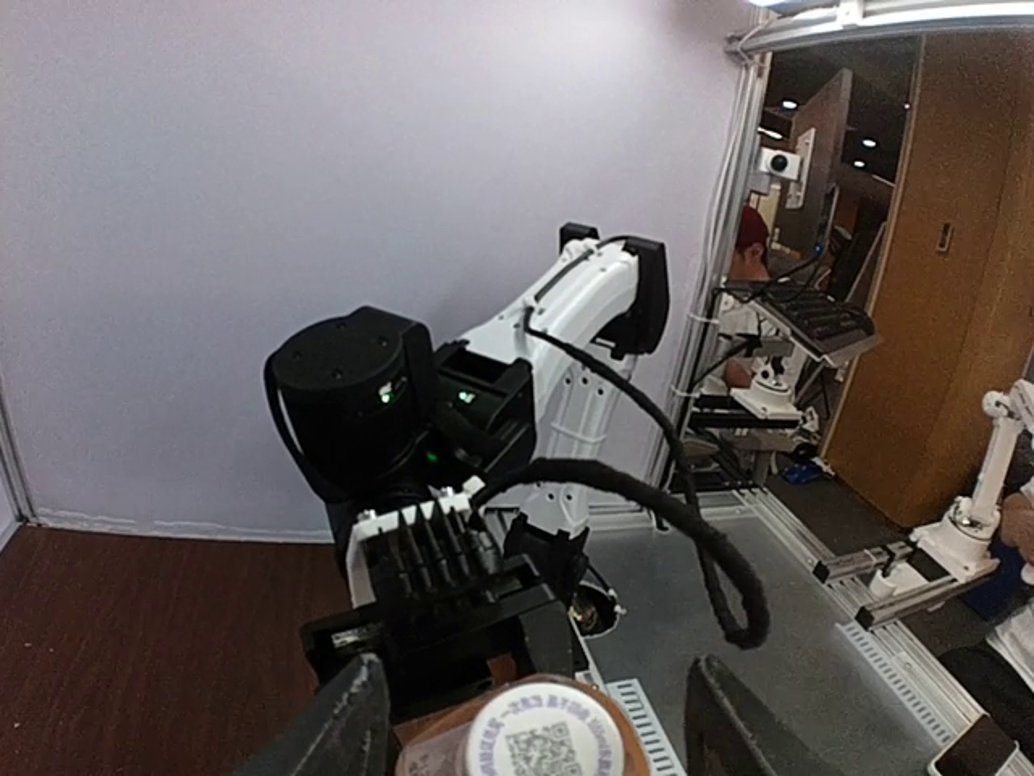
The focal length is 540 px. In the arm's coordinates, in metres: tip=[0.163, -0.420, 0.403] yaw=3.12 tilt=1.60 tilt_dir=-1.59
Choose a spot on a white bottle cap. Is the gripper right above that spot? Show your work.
White bottle cap: pixel (543, 726)
Going straight down, the gripper lands at: (537, 686)
Error right in the image: about 0.001 m
Error up in the image: about -0.009 m
Image right, in the arm's axes = (cos(yaw), sin(yaw)) = (cos(3.12), sin(3.12)) = (-1.000, 0.022)
Image up, in the arm's axes = (-sin(yaw), cos(yaw)) = (-0.022, -1.000)
Move = error right * image right + error up * image up = 0.001 * (-1.000, 0.022) + (-0.009) * (-0.022, -1.000) = (-0.001, 0.009) m
Goal = tip + move = (0.163, -0.420) + (-0.001, 0.009) = (0.162, -0.411) m
Distance to move = sqrt((-0.001)^2 + 0.009^2) = 0.009 m
Lined up (within 0.02 m)? 0.009 < 0.02, so yes
